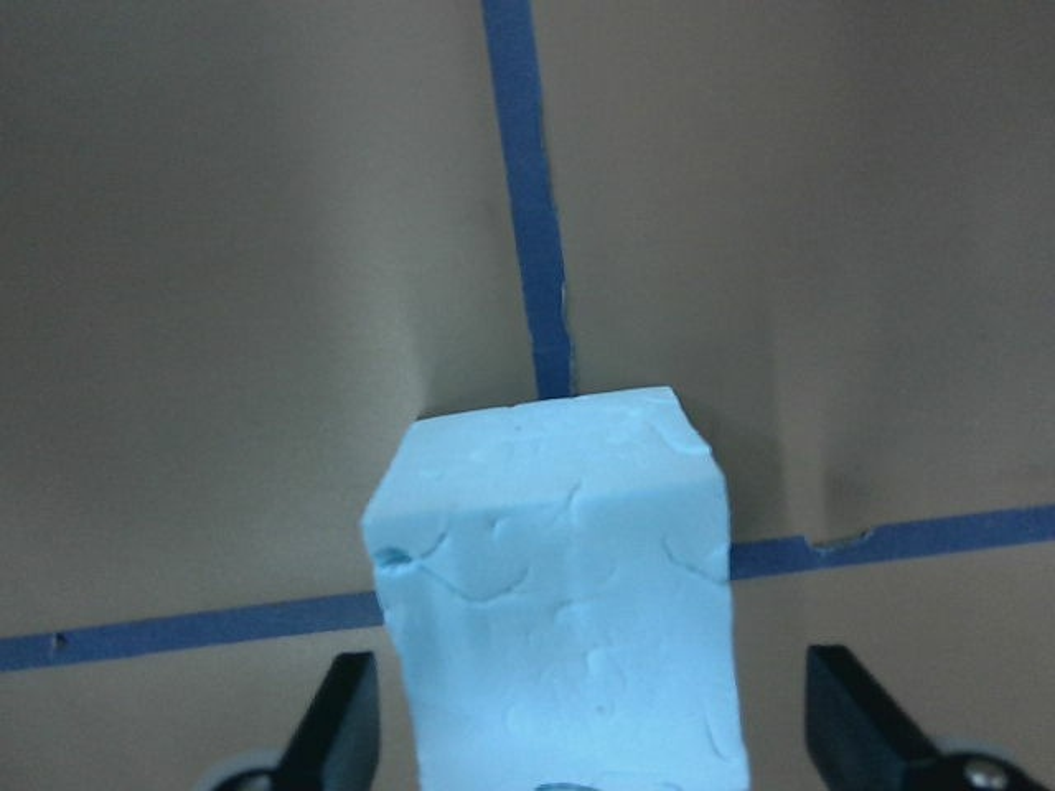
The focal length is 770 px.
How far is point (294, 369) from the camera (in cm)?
18.1
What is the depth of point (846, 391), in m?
0.178
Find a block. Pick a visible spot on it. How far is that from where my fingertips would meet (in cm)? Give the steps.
Where the fingertips would meet: at (587, 671), depth ≈ 16.0 cm
Block: at (548, 536), depth ≈ 12.3 cm
Forward = object depth - fingertip depth = 12.3 - 16.0 = -3.7 cm
Right of the fingertips ≈ -0.9 cm
Down from the fingertips ≈ -3.5 cm
Distance = √(forward² + right² + down²) = √((-3.7)² + (-0.9)² + (-3.5)²) = 5.2 cm
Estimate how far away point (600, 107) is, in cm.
16.4
